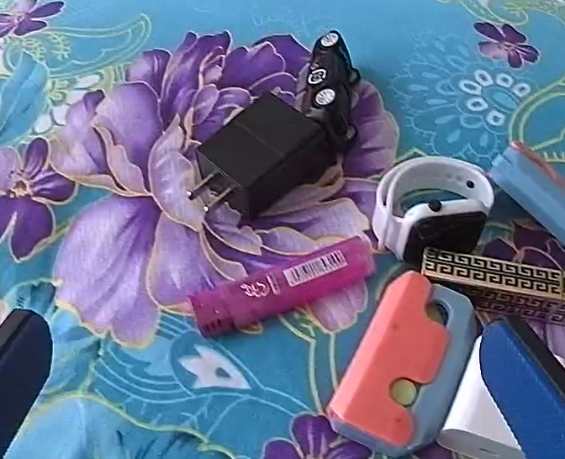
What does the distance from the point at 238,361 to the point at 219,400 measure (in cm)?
1.9

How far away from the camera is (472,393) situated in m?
0.17

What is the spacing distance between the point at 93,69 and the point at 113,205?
11.8cm

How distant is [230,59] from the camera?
0.31 metres

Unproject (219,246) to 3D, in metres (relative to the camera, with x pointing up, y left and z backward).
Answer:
(-0.008, 0.029, -0.239)

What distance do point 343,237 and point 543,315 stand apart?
0.10 metres

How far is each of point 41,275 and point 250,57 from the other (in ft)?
0.60

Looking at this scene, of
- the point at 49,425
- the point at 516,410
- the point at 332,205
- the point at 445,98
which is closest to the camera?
the point at 516,410

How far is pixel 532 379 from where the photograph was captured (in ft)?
0.29

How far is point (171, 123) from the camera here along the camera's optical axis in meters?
0.28

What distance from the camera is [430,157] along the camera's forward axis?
24.1 cm

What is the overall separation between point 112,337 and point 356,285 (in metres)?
0.11

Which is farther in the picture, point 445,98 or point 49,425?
point 445,98

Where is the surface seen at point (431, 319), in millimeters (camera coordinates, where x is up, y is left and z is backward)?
(-38, -60, -202)

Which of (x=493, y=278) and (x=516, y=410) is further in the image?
(x=493, y=278)

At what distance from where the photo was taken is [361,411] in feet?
0.57

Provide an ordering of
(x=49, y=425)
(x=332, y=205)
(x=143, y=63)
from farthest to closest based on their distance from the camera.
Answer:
(x=143, y=63) > (x=332, y=205) > (x=49, y=425)

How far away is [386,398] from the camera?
17.7 centimetres

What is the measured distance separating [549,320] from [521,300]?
0.02 metres

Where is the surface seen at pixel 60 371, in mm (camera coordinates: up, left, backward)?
(-63, 94, -202)

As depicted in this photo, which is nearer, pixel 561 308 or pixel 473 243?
pixel 561 308

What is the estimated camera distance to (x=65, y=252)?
0.783ft

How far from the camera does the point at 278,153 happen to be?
23.9cm
